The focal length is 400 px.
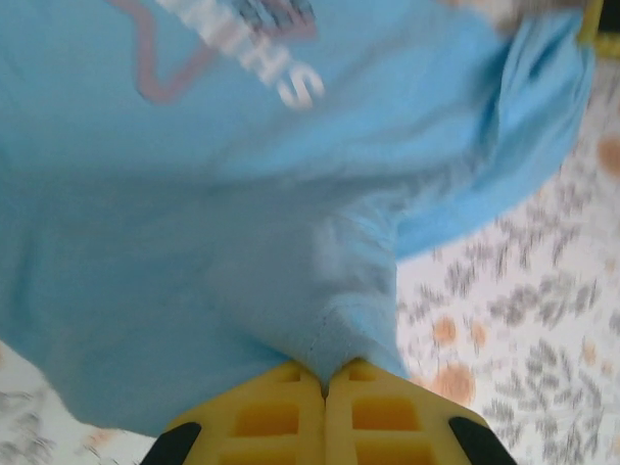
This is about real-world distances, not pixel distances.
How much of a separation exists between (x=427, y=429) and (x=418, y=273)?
0.235 m

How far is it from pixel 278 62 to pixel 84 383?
0.779ft

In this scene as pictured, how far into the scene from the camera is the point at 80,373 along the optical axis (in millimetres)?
197

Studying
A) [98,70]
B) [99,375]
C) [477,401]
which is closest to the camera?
[99,375]

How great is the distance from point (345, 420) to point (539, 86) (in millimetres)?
335

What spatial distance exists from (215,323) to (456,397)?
18.3cm

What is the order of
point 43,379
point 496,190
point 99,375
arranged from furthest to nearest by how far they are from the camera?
point 496,190 > point 43,379 > point 99,375

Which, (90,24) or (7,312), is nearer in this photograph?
(7,312)

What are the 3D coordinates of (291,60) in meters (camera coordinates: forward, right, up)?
(0.294, -0.014, 0.128)

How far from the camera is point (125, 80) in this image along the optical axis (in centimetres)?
25.9

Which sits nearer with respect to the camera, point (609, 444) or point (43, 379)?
point (43, 379)

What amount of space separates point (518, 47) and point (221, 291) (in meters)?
0.291

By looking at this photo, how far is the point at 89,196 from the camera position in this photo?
0.222 metres

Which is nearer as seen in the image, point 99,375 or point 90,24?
point 99,375

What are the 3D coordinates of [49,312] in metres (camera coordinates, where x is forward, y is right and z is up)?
(0.197, -0.129, -0.039)

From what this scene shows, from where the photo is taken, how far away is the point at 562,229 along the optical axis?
0.322 m

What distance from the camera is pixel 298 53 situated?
29.7 centimetres

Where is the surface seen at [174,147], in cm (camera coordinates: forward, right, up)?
(25.0, -8.5, 5.3)

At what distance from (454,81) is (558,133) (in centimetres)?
9.6

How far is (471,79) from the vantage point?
0.315 m

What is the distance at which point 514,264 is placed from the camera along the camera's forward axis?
0.306 meters

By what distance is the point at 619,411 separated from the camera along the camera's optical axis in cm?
30.1

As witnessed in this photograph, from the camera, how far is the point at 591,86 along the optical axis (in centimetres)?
36.2
